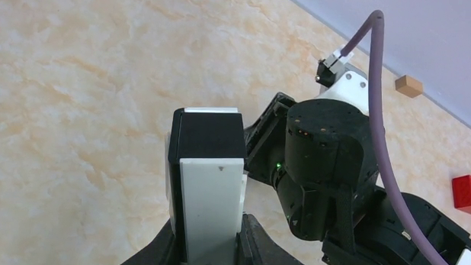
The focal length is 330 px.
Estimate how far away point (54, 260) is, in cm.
33.4
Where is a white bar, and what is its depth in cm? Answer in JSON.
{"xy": [213, 187], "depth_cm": 9.8}
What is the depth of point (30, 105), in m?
0.362
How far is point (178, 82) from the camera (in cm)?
45.2
